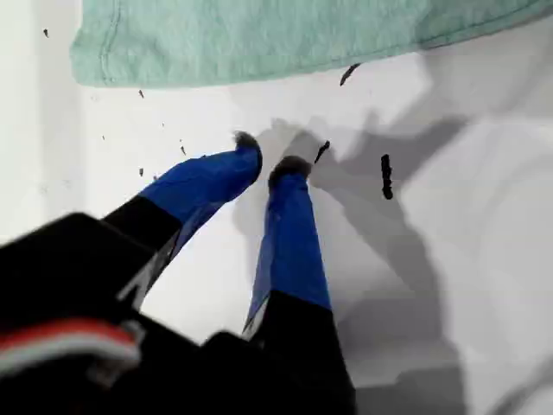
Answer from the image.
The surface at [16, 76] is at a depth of 25.1 cm.
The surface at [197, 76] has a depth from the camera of 18.5 cm.
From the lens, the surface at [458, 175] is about 14.7 cm away.
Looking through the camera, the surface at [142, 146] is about 21.7 cm away.
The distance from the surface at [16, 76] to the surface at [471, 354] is 27.7 cm.
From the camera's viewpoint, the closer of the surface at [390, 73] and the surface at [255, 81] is the surface at [390, 73].
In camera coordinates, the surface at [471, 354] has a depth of 16.2 cm.
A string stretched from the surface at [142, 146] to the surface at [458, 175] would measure 15.0 cm.
